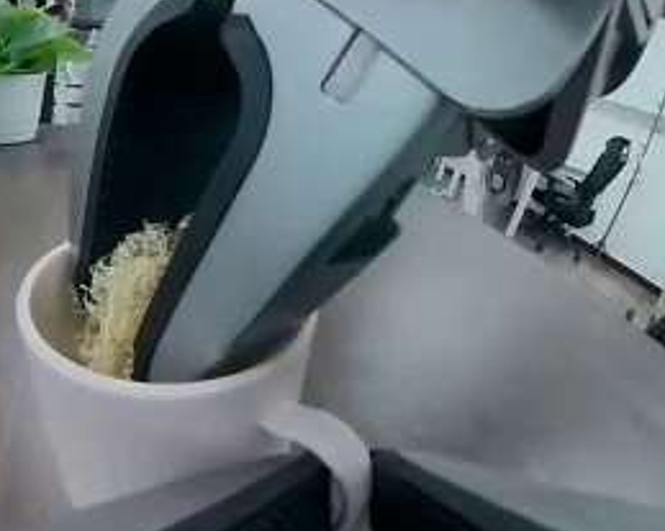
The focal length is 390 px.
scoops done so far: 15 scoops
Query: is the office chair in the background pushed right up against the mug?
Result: no, it's far behind it
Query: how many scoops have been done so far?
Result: 15 scoops have been done so far.
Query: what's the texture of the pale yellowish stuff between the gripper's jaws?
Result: it looks stringy and frizzy, like a tangle of thin curly strands.
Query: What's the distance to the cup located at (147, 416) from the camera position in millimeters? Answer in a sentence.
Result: In camera coordinates, the cup located at (147, 416) has a depth of 67 mm.
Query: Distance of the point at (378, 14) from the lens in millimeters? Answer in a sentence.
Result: The distance from the camera to the point at (378, 14) is 61 mm.
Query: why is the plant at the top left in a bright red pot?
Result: the pot isn't red, it's white.
